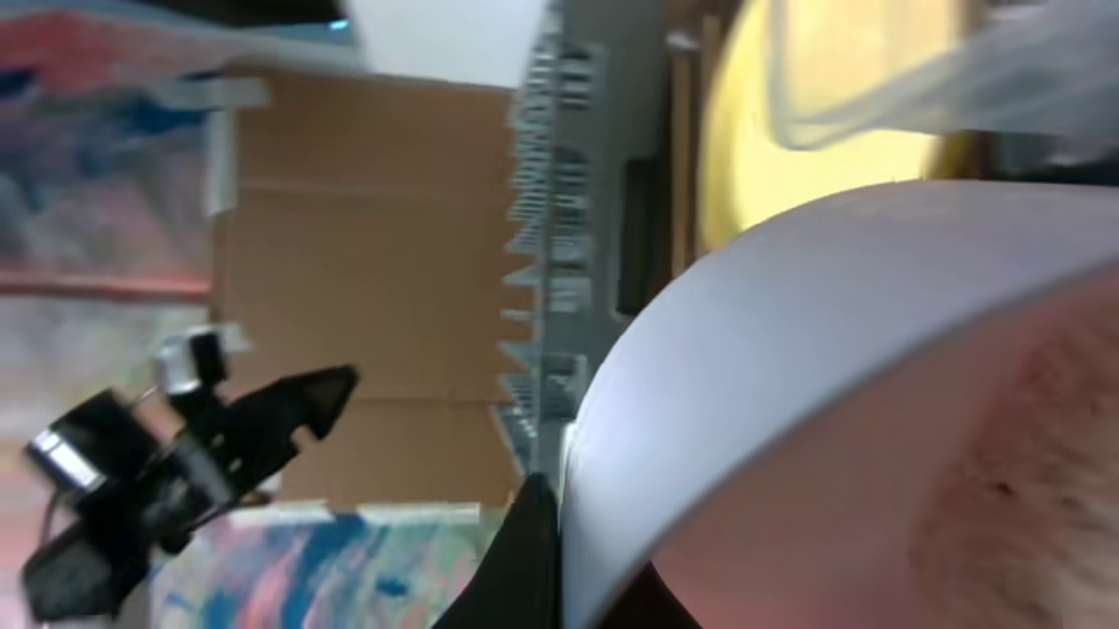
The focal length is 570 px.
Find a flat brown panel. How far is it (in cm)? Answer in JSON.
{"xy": [369, 245], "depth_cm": 103.5}
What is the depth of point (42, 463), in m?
0.42
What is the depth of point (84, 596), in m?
0.42
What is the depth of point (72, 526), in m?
0.42
